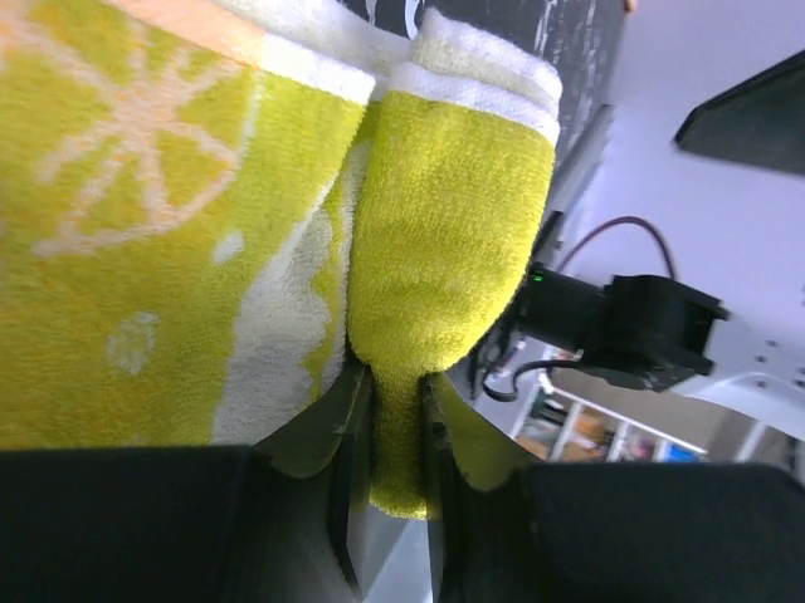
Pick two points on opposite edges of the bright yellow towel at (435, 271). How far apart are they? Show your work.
True size: about 12.2 cm
Endpoints: (381, 506), (490, 36)
Size in the image = sqrt((490 - 381)^2 + (506 - 36)^2) = 482 px
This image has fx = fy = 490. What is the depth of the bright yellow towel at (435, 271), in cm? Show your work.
Distance from the camera = focal length * true size / size in the image = 490 * 12.2 / 482 = 12.4 cm
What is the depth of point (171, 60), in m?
0.083
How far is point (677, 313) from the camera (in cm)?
37.1
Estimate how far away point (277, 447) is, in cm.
7.9
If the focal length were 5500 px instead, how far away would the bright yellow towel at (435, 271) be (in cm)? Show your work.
Distance from the camera = focal length * true size / size in the image = 5500 * 12.2 / 482 = 139.2 cm
